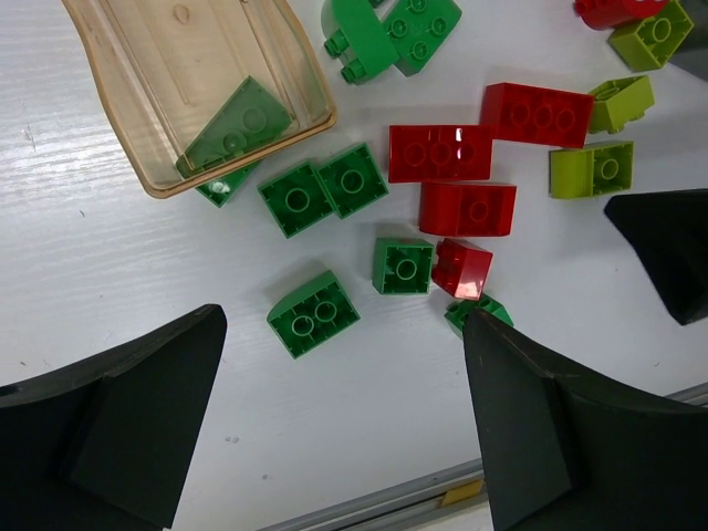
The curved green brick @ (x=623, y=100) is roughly 37 millimetres across.
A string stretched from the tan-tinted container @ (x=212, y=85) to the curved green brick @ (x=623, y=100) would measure 239 millimetres.
